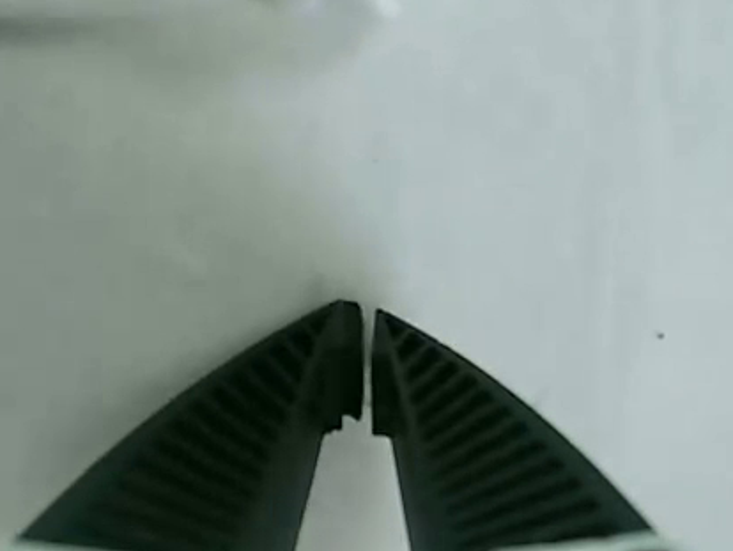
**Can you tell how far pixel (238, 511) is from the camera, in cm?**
8.9 centimeters

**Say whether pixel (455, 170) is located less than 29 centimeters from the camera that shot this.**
Yes

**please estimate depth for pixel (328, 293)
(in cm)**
12.4 centimeters

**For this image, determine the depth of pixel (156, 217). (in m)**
0.120 meters

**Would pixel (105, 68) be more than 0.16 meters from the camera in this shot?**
No

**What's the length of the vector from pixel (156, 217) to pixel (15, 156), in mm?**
21 millimeters

